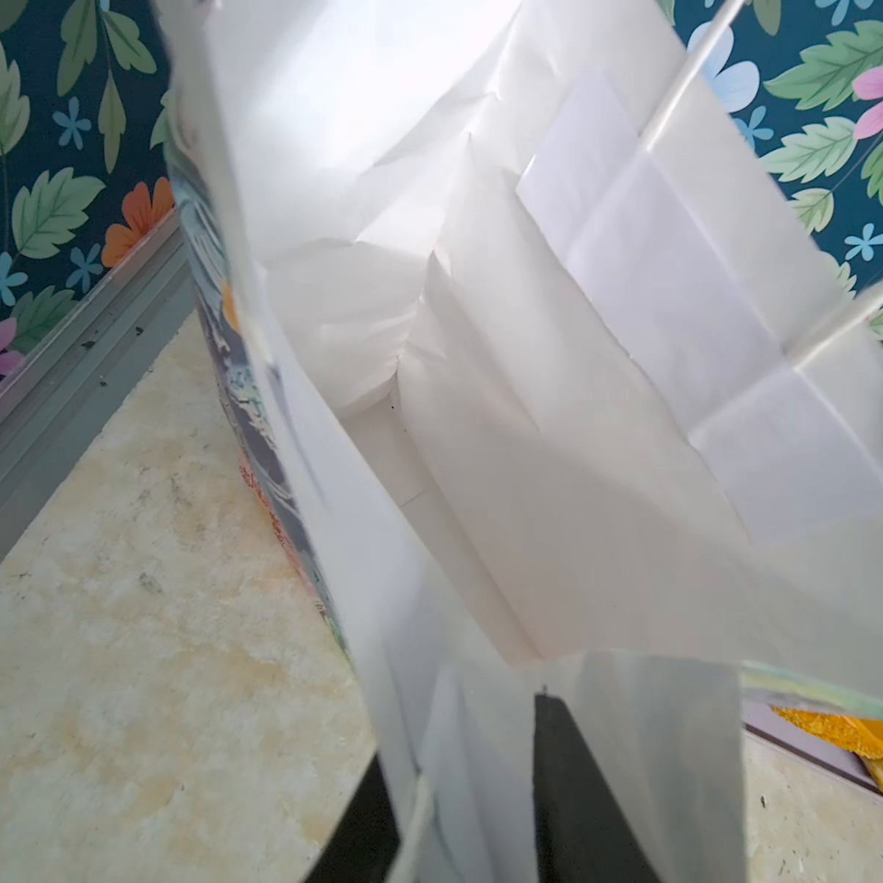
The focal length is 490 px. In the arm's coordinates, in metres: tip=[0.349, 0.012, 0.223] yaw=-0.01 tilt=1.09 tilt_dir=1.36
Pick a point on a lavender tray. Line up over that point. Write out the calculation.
Lavender tray: at (769, 728)
Spot straight below the gripper: (343, 766)
Error right in the picture ≈ 0.301 m
Error up in the picture ≈ 0.025 m
Picture right, in the arm's axes = (cos(yaw), sin(yaw)) = (cos(-0.01), sin(-0.01)) = (1.000, -0.010)
Picture up, in the arm's axes = (-sin(yaw), cos(yaw)) = (0.010, 1.000)
Move = error right × picture right + error up × picture up = 0.301 × (1.000, -0.010) + 0.025 × (0.010, 1.000) = (0.301, 0.022) m
New position = tip + move = (0.349, 0.012) + (0.301, 0.022) = (0.650, 0.034) m
Distance to move = √(0.301² + 0.022²) = 0.302 m
Already lined up (within 0.02 m)? 0.302 ≥ 0.02, so no
